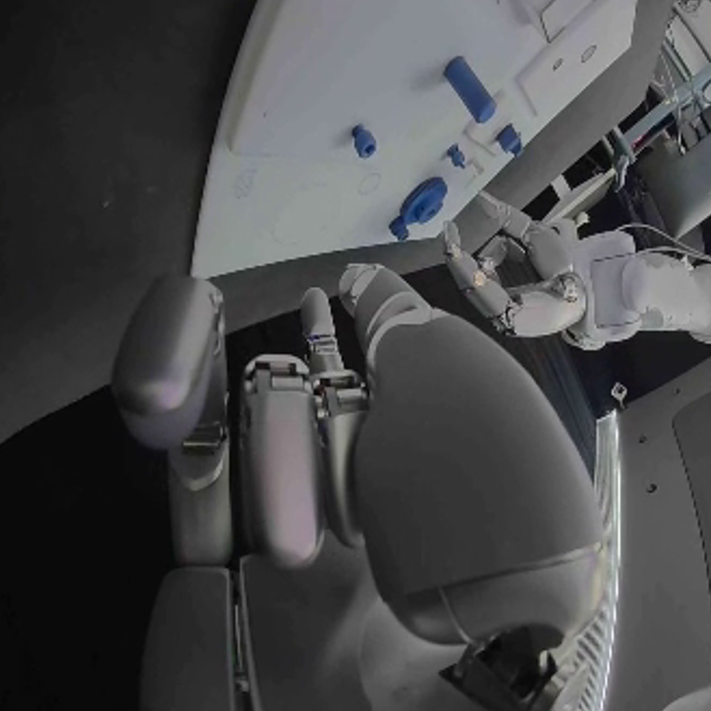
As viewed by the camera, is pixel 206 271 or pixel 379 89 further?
pixel 206 271

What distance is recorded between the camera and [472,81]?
0.135m

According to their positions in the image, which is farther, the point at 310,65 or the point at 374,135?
the point at 374,135

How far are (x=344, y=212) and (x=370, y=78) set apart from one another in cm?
12.9

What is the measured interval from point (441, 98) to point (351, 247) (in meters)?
0.172

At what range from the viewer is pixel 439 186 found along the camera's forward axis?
29.3 cm

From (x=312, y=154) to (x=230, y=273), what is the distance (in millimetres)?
124

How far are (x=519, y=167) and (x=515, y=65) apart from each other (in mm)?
282

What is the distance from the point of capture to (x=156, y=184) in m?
0.129

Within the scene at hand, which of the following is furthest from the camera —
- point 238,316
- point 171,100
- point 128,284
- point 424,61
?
point 238,316

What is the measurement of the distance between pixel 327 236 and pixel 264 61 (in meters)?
0.181

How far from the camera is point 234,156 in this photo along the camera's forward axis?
0.140 m

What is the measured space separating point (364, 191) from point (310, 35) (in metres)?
0.153

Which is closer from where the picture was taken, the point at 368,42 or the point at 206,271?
the point at 368,42

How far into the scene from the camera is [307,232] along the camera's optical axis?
24.8cm

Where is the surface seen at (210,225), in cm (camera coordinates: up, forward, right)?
(6.7, 17.3, -9.7)

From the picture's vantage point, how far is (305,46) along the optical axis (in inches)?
3.78

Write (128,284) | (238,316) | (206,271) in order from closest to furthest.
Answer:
(128,284), (206,271), (238,316)

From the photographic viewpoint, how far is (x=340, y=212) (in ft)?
0.823

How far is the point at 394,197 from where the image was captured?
0.925 feet

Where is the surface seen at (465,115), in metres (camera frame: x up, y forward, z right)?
(0.168, 0.208, 0.092)

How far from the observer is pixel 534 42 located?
0.503 ft

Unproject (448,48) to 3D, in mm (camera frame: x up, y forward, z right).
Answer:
(147, 130, 51)
